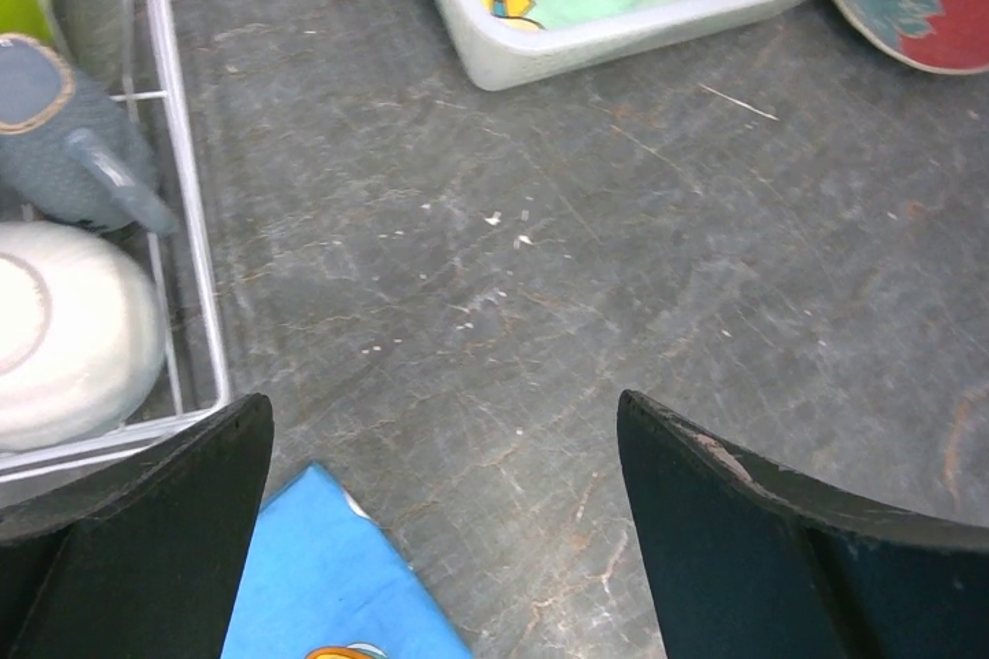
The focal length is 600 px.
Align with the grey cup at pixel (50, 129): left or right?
Left.
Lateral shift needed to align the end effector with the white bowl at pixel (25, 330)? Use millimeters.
177 mm to the left, more or less.
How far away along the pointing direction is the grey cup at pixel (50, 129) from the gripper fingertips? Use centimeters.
14.5 cm along the approach axis.
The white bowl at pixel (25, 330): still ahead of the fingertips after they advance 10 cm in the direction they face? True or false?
false
